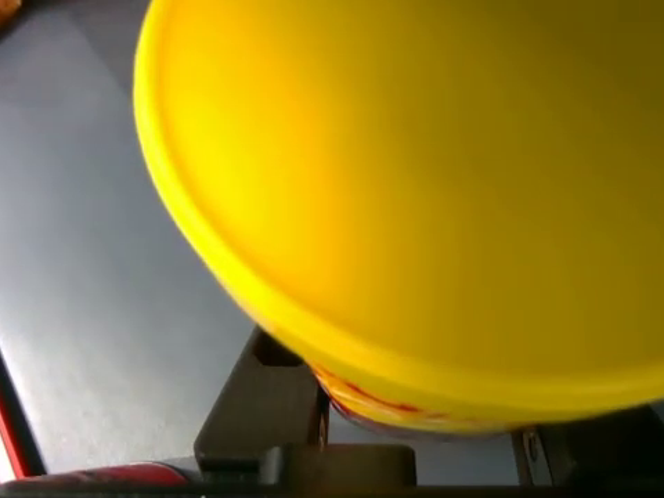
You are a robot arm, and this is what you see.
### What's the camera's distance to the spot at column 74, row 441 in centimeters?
24 cm.

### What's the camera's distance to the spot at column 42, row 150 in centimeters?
34 cm.

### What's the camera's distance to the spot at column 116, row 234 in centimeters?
30 cm.

